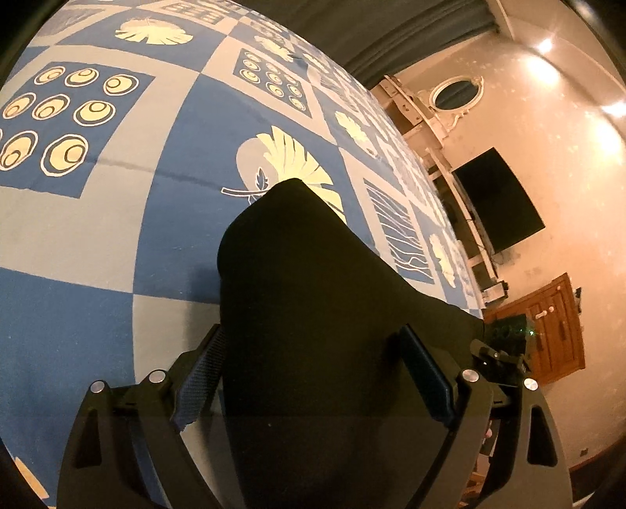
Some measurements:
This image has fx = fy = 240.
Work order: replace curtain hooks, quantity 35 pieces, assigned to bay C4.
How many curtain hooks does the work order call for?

35 pieces

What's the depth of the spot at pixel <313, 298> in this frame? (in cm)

10.0 centimetres

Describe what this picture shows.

A wide-angle, tilted view from a gripper camera shows a dark piece of fabric between the gripper's fingers, over a blue and pale patterned bed cover, with a television, an oval mirror and wooden furniture along the far wall.

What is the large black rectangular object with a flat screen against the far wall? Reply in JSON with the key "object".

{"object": "television"}

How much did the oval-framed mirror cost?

The photo can't tell me what the mirror cost.

